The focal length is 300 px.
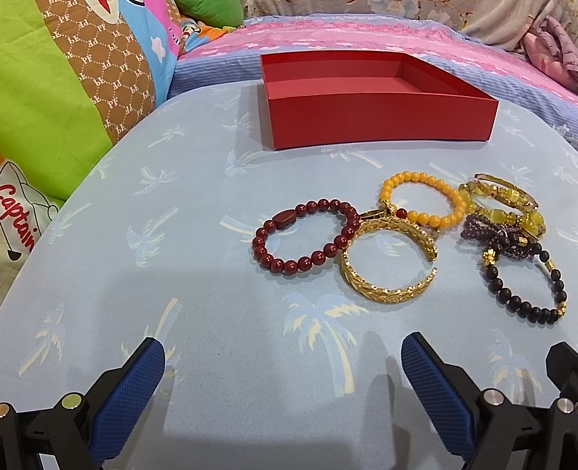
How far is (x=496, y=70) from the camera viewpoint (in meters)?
0.473

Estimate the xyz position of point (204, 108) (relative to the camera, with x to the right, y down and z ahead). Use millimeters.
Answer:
(-112, -171, 361)

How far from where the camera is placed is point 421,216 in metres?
0.174

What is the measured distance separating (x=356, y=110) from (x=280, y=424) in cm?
22.8

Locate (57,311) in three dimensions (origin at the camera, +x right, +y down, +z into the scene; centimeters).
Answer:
(-15.1, 4.8, 14.5)

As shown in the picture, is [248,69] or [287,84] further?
[248,69]

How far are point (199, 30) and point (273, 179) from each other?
2.359ft

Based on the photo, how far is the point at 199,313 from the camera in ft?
0.475

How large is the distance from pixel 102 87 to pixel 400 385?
43.0cm

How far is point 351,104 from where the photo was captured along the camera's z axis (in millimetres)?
224

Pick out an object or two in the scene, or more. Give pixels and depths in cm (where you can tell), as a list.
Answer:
- orange bead bracelet [422, 198]
- table [232, 419]: 10.6 cm
- dark red bead bracelet [305, 237]
- gold cuff [385, 260]: 16.1 cm
- gold bangle [507, 200]
- black bead bracelet [526, 285]

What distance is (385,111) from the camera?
233mm

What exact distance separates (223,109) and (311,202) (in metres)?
0.230

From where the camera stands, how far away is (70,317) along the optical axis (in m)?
0.142

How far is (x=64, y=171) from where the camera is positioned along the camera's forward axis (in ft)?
0.832

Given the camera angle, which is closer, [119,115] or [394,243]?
[394,243]

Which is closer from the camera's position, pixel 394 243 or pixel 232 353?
pixel 232 353

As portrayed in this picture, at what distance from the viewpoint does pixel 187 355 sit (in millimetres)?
128
